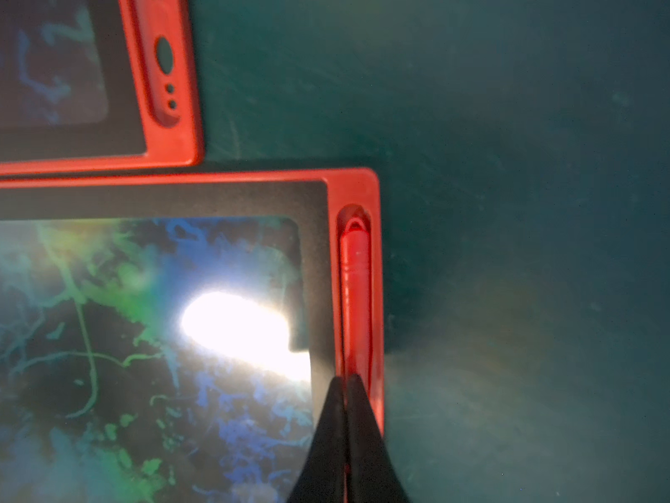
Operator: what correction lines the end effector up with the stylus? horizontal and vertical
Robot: Centering the claw on the stylus means moving it 0.4 centimeters to the right and 3.6 centimeters up.
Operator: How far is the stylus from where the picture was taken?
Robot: Relative to the camera, the stylus sits at a depth of 8.2 centimeters.
